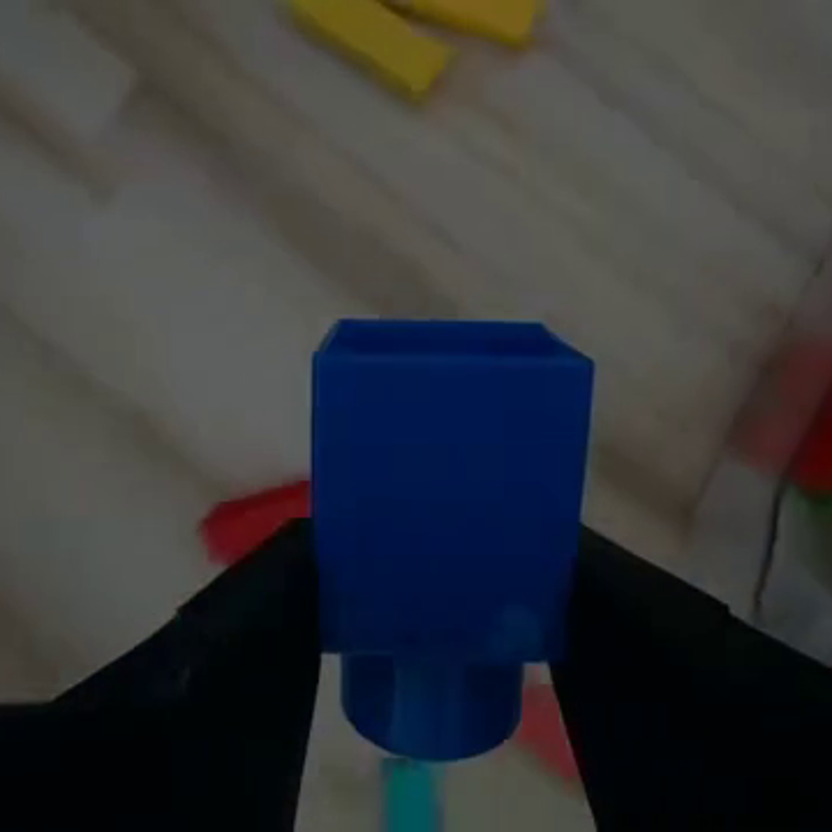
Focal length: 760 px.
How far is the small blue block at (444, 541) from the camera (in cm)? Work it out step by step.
Real size ≈ 3.1 cm
Edge pixels: (314, 539), (575, 543)
Apparent size = sqrt((575 - 314)^2 + (543 - 539)^2) = 261 px
Depth = focal length * real size / apparent size = 760 * 3.1 / 261 = 9.0 cm
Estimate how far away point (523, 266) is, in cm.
35.5
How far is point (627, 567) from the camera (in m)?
0.09
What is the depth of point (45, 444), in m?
0.38
